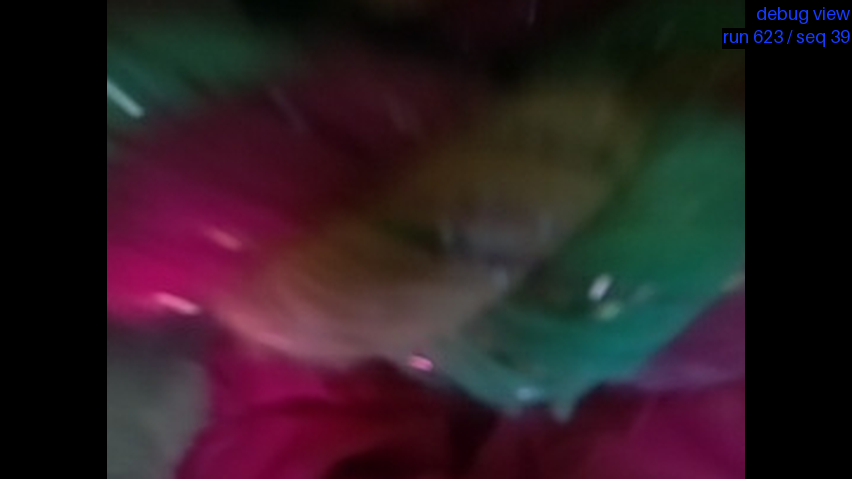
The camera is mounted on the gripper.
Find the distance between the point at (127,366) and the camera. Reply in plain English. About 7.2 cm from the camera.
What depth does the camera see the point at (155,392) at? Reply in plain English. The camera is 7.2 cm from the point at (155,392).
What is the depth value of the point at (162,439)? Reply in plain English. It's roughly 7.2 cm from the lens.
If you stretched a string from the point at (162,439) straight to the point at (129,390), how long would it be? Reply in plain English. ~0.6 cm
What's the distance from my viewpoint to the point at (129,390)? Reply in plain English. The point at (129,390) sits about 7.1 cm away.
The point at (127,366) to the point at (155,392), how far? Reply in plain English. Around 0.4 cm, point to point.
